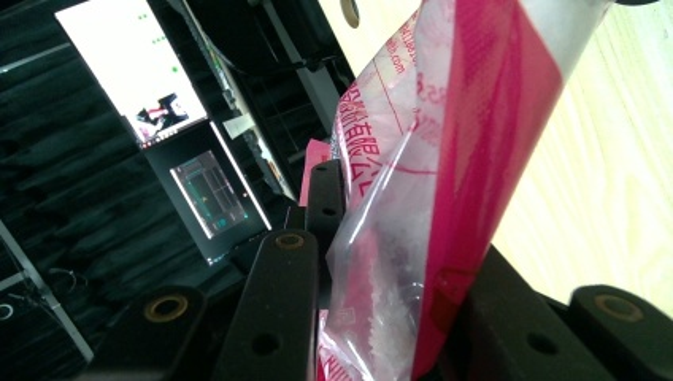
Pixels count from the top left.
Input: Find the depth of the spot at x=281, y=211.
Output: 2.0 meters
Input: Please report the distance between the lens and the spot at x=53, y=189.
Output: 2.0 meters
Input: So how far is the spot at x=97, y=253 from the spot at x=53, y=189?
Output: 0.4 meters
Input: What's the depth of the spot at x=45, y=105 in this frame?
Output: 2.0 meters
